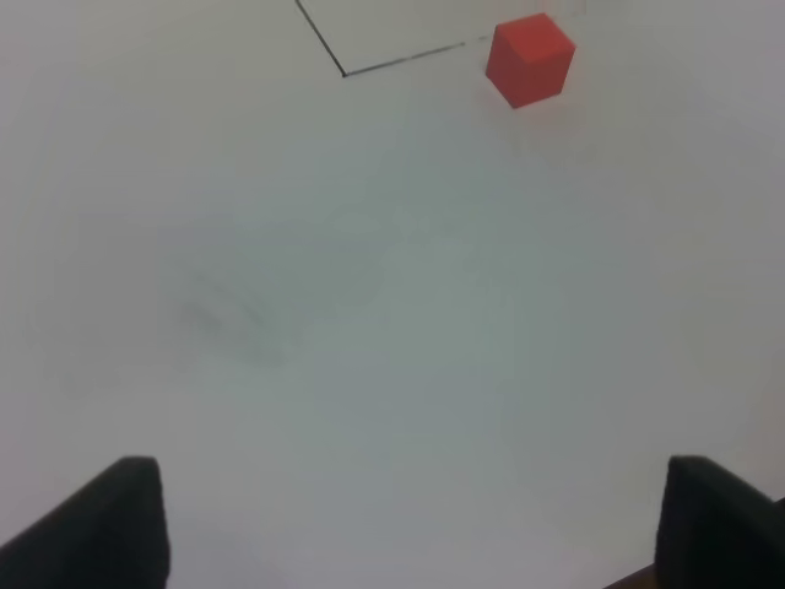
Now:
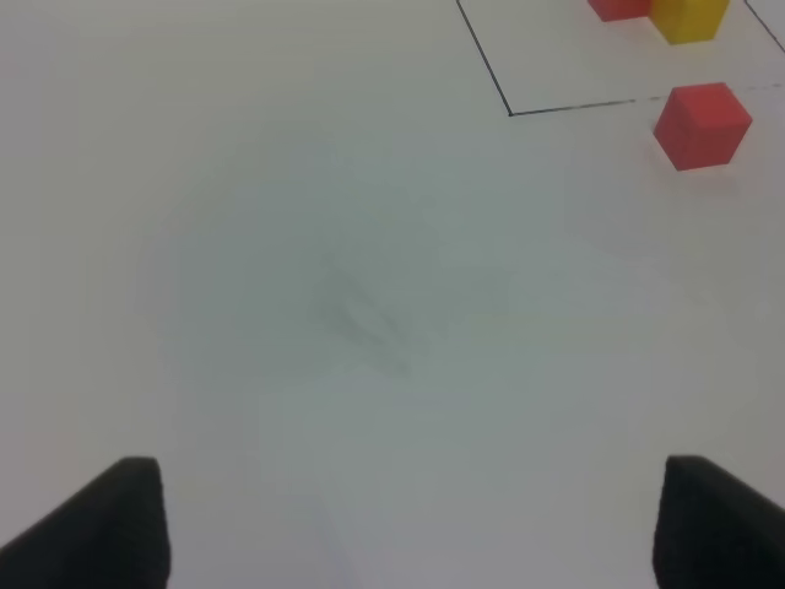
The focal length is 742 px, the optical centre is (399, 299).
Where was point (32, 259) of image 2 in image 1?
out of view
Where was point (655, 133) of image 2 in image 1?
[487, 73]
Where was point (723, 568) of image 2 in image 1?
on the gripper
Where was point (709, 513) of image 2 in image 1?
on the gripper
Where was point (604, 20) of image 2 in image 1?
out of view
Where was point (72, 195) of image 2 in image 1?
out of view
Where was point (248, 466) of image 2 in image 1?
hidden
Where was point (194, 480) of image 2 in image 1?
hidden
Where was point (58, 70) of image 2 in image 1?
out of view
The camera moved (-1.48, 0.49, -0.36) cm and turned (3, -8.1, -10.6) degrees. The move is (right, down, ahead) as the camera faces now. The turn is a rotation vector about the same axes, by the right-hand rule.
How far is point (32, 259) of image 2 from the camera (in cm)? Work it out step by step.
Match in image 1: out of view, so can't triangulate
Estimated depth ~ 38.5 cm
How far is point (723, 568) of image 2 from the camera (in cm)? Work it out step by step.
Match in image 1: it moves with the camera, so can't triangulate
Estimated depth ~ 9.6 cm
